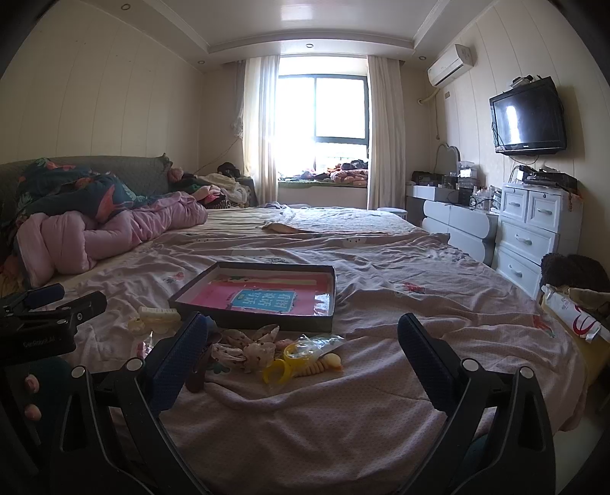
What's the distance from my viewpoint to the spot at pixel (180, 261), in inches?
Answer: 25.8 inches
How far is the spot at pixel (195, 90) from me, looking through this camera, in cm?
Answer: 257.1 centimeters
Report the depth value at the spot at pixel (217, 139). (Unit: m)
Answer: 2.911 meters
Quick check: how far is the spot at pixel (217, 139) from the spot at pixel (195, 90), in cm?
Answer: 91.7 centimeters
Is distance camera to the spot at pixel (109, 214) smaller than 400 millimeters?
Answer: No
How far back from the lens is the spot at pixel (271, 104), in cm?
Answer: 265.3 centimeters
